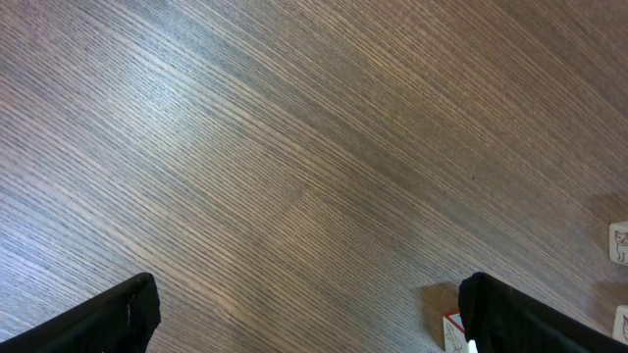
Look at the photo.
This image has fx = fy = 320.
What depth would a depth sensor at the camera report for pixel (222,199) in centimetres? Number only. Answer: 19.8
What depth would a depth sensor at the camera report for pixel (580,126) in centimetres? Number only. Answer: 23.1
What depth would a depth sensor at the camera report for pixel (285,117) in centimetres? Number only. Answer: 20.0
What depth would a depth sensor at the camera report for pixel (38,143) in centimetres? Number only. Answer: 18.1
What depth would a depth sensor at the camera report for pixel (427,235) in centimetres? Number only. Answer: 21.9
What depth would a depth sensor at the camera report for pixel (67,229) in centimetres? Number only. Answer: 18.6
